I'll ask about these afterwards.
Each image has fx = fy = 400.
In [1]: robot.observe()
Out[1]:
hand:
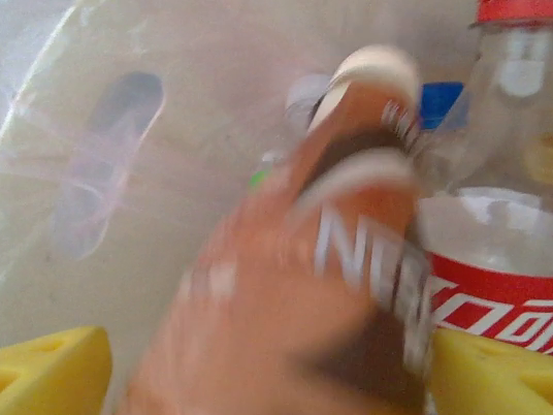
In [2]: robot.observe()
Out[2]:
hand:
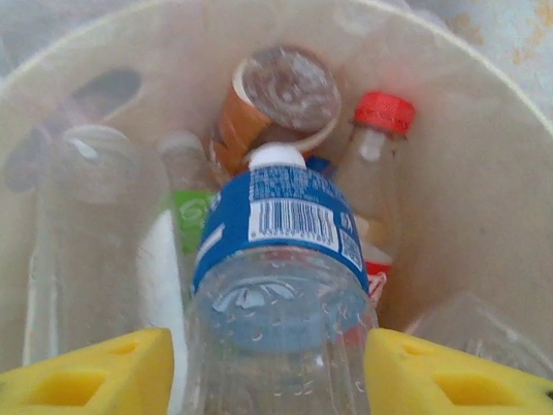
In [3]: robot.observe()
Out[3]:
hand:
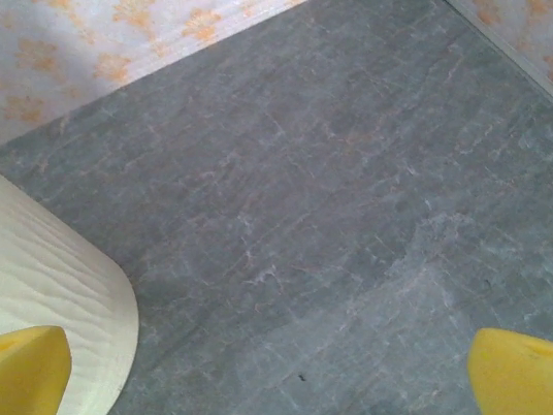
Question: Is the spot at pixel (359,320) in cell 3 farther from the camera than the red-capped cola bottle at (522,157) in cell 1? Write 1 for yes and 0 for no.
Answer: 1

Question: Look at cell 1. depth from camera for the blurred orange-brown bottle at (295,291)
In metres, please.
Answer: 0.070 m

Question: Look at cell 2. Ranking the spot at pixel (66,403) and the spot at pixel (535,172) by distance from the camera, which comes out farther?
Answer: The spot at pixel (535,172)

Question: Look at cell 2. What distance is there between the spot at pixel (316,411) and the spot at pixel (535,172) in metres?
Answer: 0.125 m

